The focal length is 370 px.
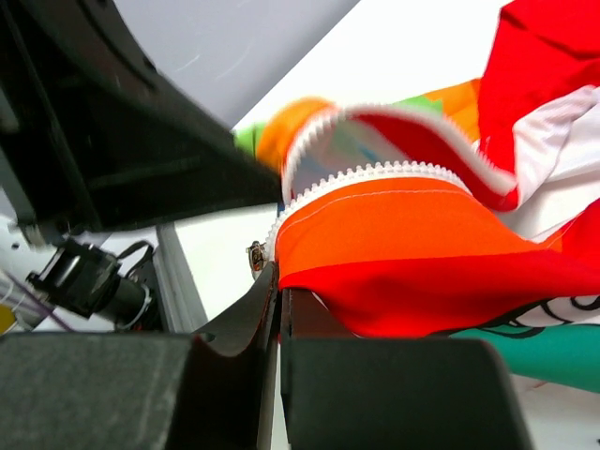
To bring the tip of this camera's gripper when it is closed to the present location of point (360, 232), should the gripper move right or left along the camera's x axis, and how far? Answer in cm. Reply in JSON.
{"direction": "right", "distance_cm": 2.6}

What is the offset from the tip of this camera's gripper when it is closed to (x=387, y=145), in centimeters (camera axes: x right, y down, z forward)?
(4.2, -5.2, 0.2)

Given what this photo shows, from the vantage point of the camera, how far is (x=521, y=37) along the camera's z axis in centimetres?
39.3

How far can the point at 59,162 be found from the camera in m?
0.14

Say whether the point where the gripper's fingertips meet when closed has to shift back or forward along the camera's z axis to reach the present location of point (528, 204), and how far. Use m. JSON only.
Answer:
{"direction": "forward", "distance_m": 0.135}

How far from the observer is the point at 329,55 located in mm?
667

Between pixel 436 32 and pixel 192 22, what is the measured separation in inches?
16.62

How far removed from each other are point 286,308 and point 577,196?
10.90 inches

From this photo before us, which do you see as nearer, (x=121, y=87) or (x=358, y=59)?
(x=121, y=87)

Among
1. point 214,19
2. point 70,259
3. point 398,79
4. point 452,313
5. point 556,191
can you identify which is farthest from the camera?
point 214,19

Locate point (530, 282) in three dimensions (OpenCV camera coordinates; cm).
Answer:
(7.9, 1.8, 12.5)

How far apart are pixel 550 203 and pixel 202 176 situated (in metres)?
0.26

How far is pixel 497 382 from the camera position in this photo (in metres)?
0.03

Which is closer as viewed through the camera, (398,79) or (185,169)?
(185,169)

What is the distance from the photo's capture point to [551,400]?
217 mm

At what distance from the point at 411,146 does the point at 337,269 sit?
0.07 meters

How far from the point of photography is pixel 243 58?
0.72 metres

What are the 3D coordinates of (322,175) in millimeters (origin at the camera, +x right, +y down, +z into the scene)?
(9, -21, 142)

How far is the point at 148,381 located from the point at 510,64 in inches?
17.75

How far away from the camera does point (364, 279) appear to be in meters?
0.11

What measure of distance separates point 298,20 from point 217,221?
45.9 centimetres

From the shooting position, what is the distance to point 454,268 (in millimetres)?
118

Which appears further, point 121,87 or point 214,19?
point 214,19

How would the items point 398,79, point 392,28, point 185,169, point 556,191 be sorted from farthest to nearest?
point 392,28, point 398,79, point 556,191, point 185,169

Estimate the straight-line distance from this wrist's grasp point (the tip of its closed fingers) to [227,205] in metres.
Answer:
0.04

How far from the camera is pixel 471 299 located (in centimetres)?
12.5

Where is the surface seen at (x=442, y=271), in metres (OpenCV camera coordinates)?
(0.046, 0.013, 0.118)
